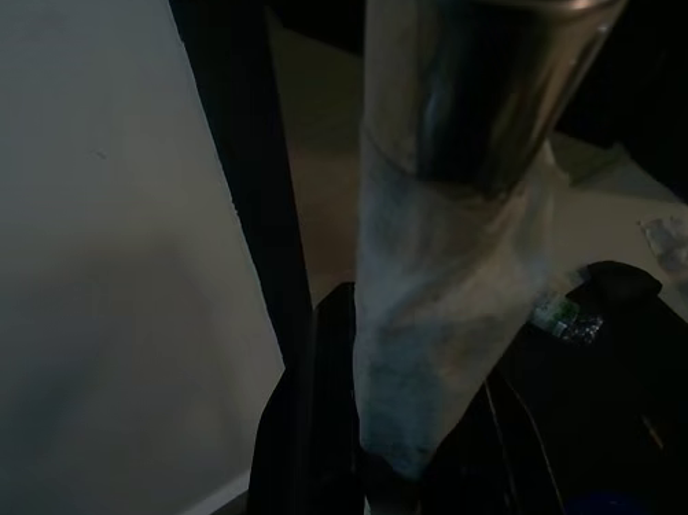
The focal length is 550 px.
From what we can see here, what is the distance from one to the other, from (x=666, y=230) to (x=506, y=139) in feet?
3.244

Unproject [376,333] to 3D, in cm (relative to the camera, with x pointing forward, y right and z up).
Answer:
(5.8, 0.3, -0.8)

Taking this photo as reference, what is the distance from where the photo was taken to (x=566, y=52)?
4.6 centimetres

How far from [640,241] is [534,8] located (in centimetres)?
96.3

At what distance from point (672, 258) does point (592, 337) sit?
20.5 cm

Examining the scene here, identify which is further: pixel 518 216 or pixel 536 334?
pixel 536 334

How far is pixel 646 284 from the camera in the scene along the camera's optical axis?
2.737 feet

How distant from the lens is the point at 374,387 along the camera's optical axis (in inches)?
2.35

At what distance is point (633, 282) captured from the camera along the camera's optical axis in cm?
83.6

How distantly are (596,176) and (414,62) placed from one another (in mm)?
1023

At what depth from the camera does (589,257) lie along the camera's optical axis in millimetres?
872

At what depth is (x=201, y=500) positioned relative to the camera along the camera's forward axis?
0.607 m

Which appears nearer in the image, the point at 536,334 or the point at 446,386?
the point at 446,386

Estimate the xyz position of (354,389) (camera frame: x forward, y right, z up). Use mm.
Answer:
(63, 1, -15)

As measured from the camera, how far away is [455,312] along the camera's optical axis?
5.6 cm

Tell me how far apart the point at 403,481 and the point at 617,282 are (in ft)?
2.858

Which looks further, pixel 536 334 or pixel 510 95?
pixel 536 334

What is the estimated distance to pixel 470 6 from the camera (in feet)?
0.143

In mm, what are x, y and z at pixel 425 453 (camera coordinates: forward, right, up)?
(65, 10, -23)

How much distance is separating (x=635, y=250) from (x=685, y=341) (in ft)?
0.518

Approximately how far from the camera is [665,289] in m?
0.840
